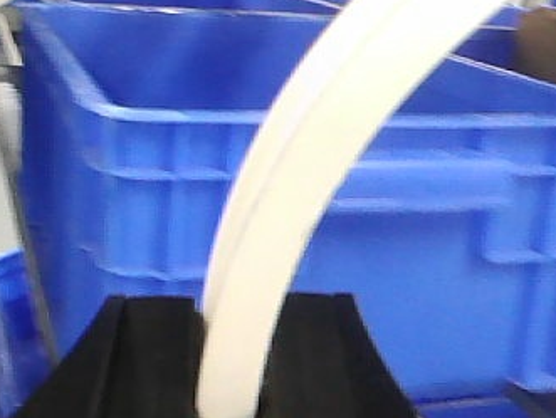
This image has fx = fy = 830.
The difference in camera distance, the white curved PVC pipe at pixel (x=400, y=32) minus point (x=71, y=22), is -0.623 metres.
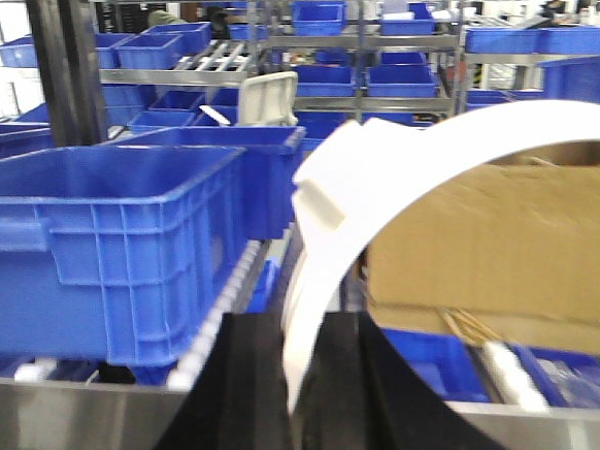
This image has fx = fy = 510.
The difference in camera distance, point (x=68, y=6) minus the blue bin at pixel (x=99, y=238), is 0.596 metres.
